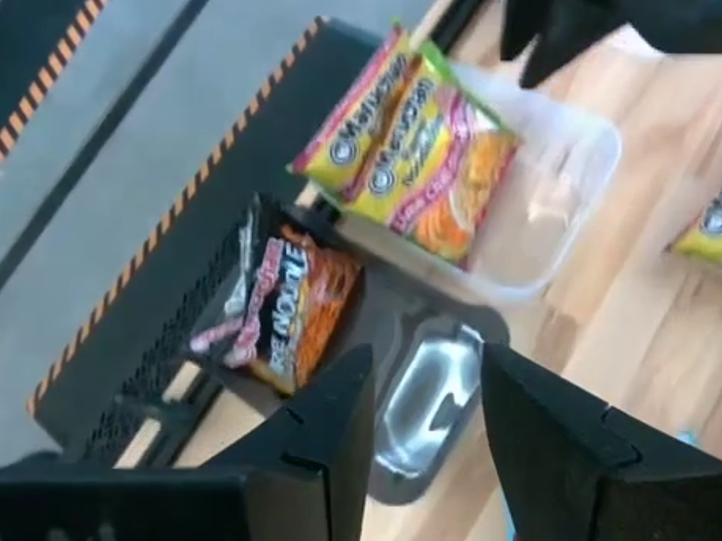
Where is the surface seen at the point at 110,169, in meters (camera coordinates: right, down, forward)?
(-0.790, -0.321, 1.637)

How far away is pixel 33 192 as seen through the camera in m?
1.684

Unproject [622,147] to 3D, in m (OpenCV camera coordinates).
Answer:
(0.220, -0.104, 0.420)

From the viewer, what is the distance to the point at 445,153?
0.374 m

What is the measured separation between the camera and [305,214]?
38.5 cm

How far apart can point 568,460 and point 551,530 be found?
14 millimetres

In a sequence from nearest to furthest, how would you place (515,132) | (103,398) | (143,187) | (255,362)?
(255,362) → (515,132) → (103,398) → (143,187)

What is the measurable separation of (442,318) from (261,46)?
1488 mm

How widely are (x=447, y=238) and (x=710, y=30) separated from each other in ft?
0.736

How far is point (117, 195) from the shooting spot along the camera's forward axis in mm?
1596

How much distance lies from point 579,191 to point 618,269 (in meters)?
0.073

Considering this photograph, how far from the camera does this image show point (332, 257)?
399 mm

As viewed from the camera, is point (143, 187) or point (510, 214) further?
point (143, 187)

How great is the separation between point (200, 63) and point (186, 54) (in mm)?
75

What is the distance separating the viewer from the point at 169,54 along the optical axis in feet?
5.661

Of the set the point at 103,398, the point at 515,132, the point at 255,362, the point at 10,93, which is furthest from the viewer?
the point at 10,93

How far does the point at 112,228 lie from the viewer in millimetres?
1562

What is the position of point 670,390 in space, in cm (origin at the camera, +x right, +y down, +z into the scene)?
(22.2, 8.6, 35.3)

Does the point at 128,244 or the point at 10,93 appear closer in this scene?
the point at 128,244

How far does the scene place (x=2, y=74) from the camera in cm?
187.8

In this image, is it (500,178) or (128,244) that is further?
(128,244)

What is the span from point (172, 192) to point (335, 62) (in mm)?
625

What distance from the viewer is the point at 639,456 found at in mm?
59
